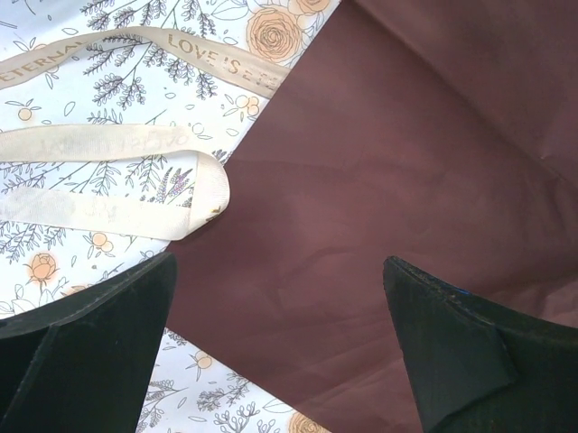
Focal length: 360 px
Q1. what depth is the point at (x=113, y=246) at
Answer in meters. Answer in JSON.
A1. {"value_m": 0.254}

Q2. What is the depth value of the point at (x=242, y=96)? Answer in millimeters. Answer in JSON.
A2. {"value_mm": 251}

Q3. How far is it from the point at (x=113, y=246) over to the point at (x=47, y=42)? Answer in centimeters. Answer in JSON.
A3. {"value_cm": 14.4}

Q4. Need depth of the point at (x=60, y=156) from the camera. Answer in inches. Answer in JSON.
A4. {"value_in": 9.6}

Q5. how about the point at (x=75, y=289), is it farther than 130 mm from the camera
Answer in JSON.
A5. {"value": true}

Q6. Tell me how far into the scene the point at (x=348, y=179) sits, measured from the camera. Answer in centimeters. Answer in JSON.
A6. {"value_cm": 26.5}

